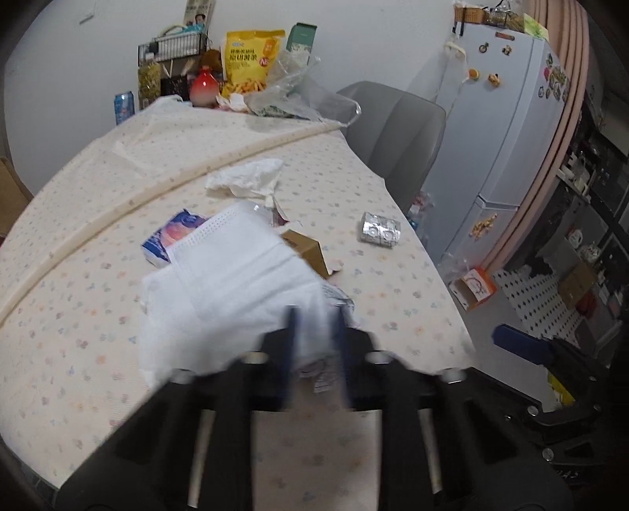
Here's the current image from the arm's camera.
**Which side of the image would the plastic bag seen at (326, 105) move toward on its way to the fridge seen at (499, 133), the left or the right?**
right

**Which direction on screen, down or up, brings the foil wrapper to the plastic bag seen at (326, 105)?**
up

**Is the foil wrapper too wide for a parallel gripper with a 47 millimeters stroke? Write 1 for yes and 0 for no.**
0

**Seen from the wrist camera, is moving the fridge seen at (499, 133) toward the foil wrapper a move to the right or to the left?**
left

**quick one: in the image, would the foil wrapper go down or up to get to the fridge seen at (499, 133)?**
up

